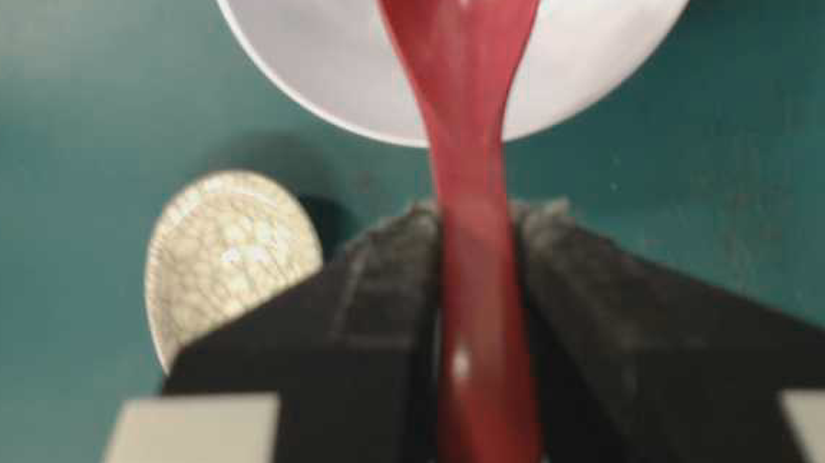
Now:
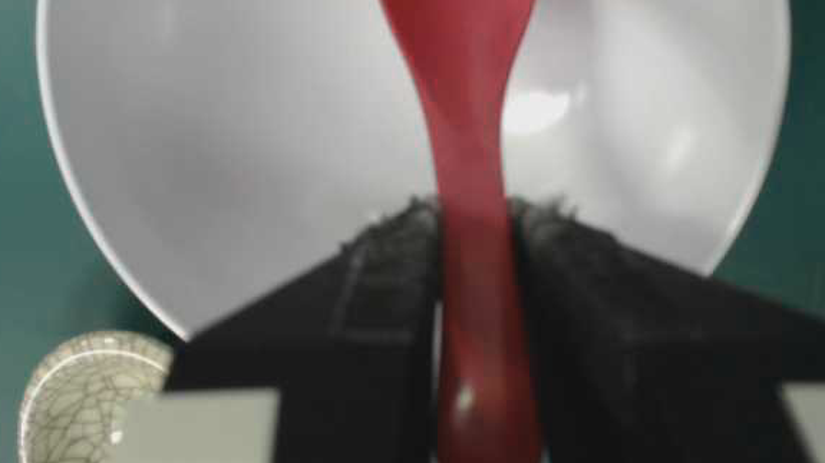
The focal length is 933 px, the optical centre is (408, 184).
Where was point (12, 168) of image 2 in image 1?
[149, 79]
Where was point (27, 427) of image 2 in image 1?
[155, 262]
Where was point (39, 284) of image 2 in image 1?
[164, 172]
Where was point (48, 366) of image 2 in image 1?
[176, 206]
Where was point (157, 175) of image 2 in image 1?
[276, 11]
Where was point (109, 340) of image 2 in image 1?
[233, 180]
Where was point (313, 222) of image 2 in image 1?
[390, 69]
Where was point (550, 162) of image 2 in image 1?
[570, 12]
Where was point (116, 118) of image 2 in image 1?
out of view
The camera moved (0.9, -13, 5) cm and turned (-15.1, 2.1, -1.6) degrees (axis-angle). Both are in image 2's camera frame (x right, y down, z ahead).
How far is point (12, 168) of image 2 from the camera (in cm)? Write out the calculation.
In image 1: (149, 79)
Lens distortion: small
Corrected for the turn = (149, 79) rotated by (15.1, -2.1, 1.6) degrees = (99, -195)
Disparity in y = -195 - 168 = -363 px
Pixels from centre = -195 - 184 = -379 px
Depth = (focal length × move down - pixels from centre × move ahead) / disparity = (933 × (-13) - (-379) × 5) / (-363) = (-12129 - (-1895)) / (-363) = -10234 / (-363) = 28.2 cm
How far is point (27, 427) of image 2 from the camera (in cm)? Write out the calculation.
In image 1: (155, 262)
Lens distortion: small
Corrected for the turn = (155, 262) rotated by (15.1, -2.1, 1.6) degrees = (115, 6)
Disparity in y = 6 - 427 = -421 px
Pixels from centre = 6 - 184 = -178 px
Depth = (focal length × move down - pixels from centre × move ahead) / disparity = (933 × (-13) - (-178) × 5) / (-421) = (-12129 - (-890)) / (-421) = -11239 / (-421) = 26.7 cm
